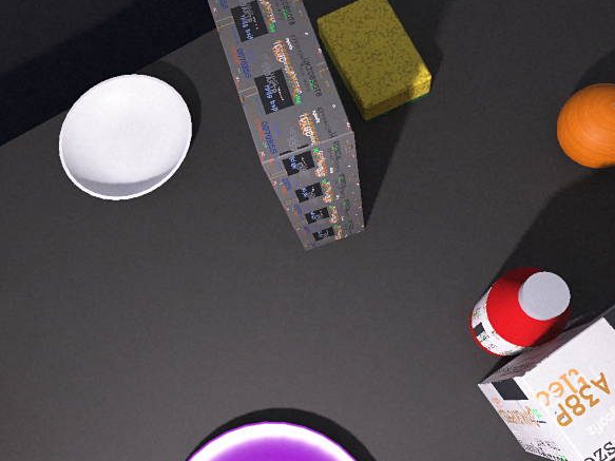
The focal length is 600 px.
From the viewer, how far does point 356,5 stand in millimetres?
599

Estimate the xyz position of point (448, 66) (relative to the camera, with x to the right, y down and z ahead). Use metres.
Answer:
(0.144, -0.166, 0.607)

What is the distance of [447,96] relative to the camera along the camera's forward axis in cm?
59.8

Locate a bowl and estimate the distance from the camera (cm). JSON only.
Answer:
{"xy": [125, 137], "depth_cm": 62.4}

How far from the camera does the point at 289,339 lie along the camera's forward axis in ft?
1.804

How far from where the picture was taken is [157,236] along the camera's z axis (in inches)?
23.37

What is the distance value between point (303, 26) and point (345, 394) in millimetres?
312

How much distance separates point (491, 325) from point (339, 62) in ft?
0.963

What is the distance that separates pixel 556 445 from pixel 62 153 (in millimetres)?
503

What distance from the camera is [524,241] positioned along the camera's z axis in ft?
1.799

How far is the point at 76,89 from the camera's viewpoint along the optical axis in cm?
115.3

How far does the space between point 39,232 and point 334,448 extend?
35.8 centimetres

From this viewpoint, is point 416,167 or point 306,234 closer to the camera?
point 306,234

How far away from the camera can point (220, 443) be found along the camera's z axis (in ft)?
1.683

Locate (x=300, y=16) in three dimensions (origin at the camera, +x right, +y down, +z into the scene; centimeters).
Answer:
(-0.5, -13.9, 39.0)

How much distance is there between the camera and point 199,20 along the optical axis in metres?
1.160
